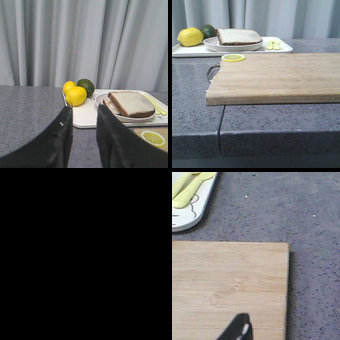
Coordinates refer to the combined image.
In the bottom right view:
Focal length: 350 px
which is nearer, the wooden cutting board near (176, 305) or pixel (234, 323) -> pixel (234, 323)
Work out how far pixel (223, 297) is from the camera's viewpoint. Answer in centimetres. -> roughly 36.1cm
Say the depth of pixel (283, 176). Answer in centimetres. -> roughly 61.1cm
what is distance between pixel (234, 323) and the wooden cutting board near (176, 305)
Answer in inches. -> roughly 10.5in
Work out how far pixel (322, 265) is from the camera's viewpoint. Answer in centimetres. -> roughly 41.5cm
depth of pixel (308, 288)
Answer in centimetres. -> roughly 38.4cm
